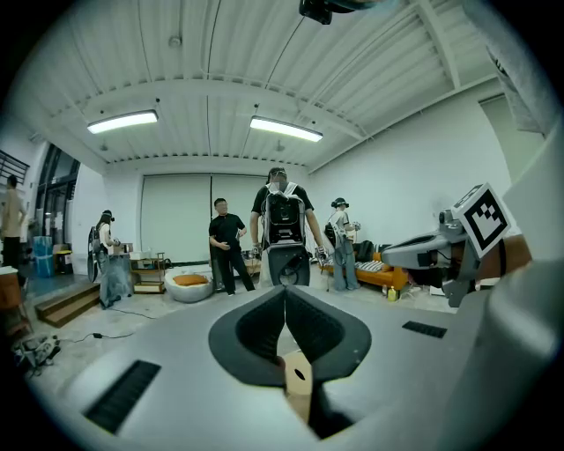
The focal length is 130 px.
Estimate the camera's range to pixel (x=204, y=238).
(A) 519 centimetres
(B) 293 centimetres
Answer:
B
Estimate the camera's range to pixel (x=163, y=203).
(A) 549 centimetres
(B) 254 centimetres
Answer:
B
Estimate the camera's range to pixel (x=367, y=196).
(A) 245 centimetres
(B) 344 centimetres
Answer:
A
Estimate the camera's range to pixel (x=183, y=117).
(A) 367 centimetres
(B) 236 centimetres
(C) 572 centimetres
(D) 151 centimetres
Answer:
D
